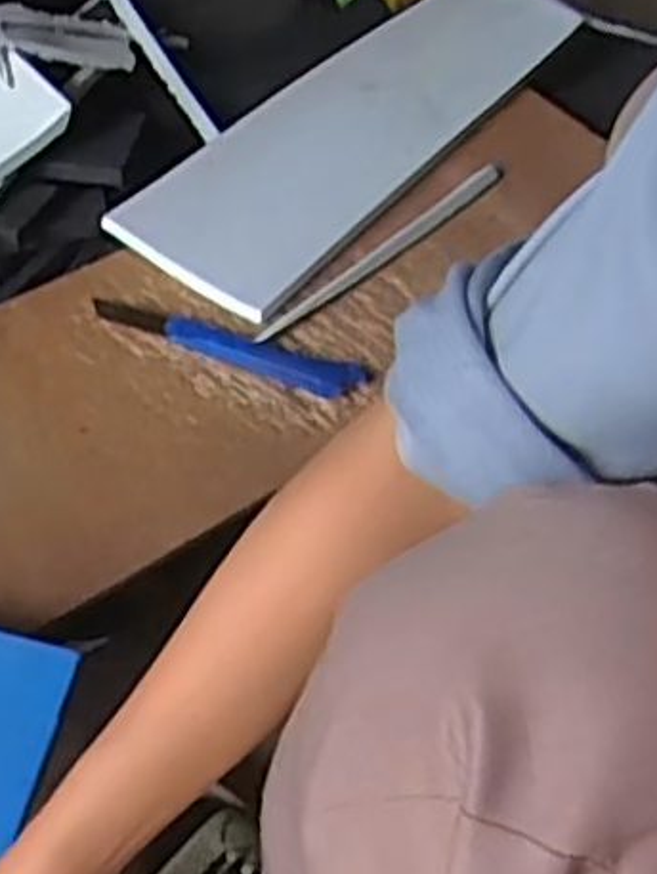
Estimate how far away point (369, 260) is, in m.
0.835
